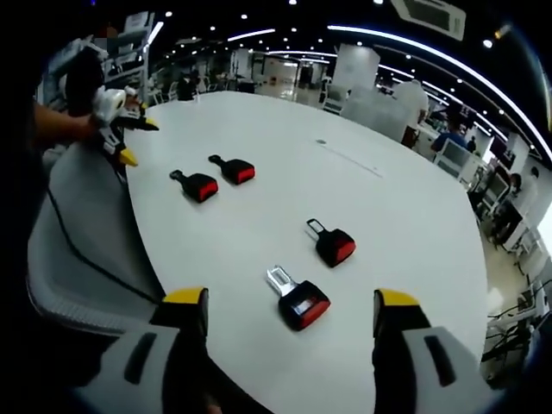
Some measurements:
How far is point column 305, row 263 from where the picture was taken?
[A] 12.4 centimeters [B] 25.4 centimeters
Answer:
[B] 25.4 centimeters
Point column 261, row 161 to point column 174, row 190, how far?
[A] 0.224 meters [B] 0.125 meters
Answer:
[A] 0.224 meters
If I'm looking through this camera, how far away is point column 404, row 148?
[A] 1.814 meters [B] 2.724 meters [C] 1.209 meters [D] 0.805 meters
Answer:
[D] 0.805 meters
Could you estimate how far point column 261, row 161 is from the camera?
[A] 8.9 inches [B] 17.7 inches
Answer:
[B] 17.7 inches
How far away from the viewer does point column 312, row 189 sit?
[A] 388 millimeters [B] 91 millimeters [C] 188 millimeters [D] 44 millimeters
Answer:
[A] 388 millimeters
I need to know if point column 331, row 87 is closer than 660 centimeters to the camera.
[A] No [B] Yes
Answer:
[B] Yes
